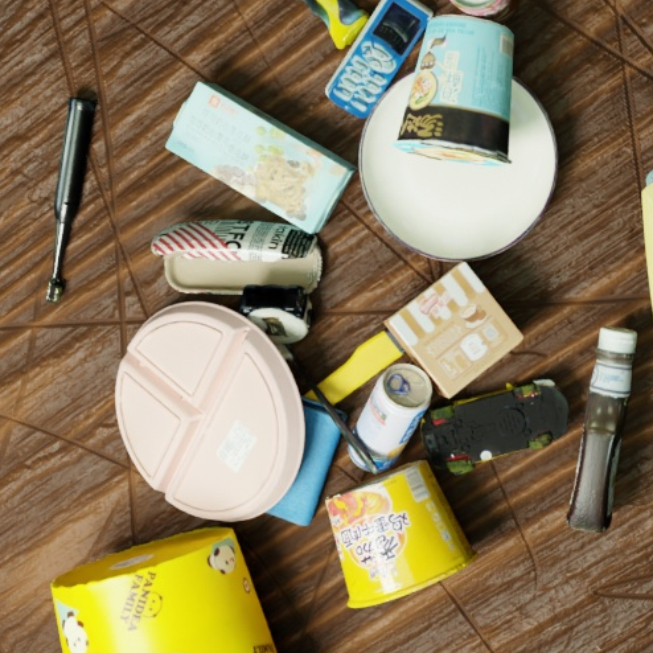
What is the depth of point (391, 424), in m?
1.15
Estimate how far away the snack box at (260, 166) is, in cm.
119.1
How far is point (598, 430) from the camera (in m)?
1.15
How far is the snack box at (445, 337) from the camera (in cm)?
117.0
